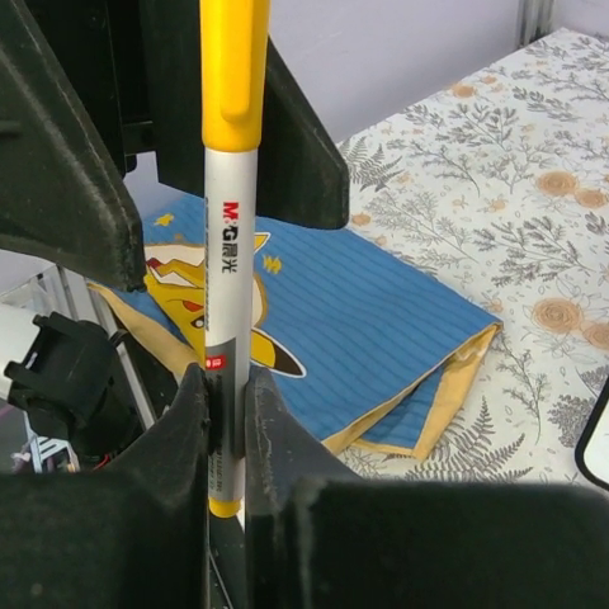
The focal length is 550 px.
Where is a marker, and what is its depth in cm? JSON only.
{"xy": [236, 183], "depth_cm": 10.1}
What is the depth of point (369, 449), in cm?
45.6
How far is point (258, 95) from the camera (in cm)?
9.5
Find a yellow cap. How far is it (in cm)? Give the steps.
Position in the image: (240, 79)
Edges: (202, 76), (263, 76)
Span in pixels = 263 - 202 = 61 px
Actual span ≈ 1.0 cm
Depth = focal length × actual span / span in pixels = 550 × 1.0 / 61 = 9.0 cm
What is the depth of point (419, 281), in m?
0.542
